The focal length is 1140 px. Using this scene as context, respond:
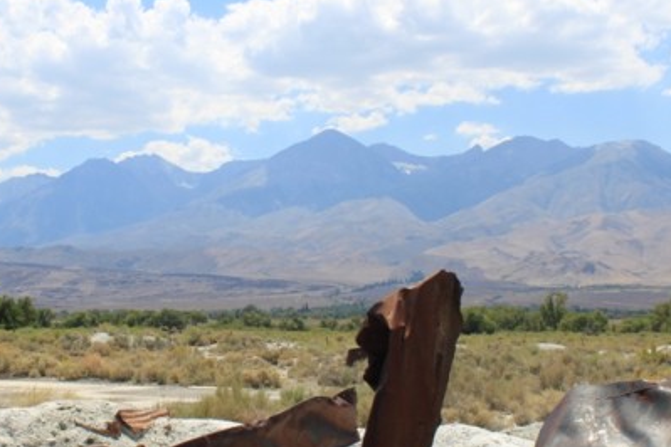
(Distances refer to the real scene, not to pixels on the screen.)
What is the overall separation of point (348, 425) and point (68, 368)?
16.6 m

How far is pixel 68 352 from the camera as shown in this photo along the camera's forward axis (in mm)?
30351

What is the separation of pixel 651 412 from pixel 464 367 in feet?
65.5

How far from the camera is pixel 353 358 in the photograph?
121 inches

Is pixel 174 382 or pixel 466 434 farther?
pixel 174 382

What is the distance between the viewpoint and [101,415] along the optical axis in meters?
13.5

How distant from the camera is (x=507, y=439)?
12083mm

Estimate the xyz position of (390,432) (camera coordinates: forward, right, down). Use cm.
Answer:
(297, 14, 54)

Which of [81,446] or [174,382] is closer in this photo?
[81,446]

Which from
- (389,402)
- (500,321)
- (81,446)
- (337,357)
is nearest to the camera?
(389,402)

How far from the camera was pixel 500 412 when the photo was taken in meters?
17.6

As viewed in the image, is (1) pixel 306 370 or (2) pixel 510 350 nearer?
(1) pixel 306 370

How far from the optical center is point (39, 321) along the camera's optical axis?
4741 cm

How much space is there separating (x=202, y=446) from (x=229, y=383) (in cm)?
1370

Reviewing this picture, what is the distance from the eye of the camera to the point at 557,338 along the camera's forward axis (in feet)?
125

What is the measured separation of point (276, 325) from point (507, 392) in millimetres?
37103

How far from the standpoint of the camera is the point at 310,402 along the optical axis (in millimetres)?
9131

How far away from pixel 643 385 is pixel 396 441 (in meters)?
1.85

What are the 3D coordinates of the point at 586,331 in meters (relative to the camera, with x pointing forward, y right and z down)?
(45.19, 9.59, 4.19)

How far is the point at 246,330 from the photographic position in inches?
1831

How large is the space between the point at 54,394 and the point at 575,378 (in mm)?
9916

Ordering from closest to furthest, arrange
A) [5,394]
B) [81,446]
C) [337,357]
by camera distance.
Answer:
[81,446] → [5,394] → [337,357]

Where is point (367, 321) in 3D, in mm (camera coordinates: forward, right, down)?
(3075, 84, 264)
